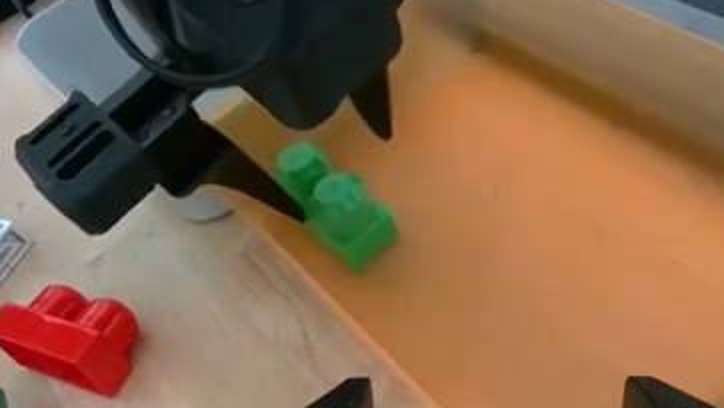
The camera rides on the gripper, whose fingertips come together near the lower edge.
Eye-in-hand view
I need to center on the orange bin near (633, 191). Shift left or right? Right
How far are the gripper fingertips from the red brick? About 10.1 inches
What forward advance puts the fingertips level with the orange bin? About 8.2 inches
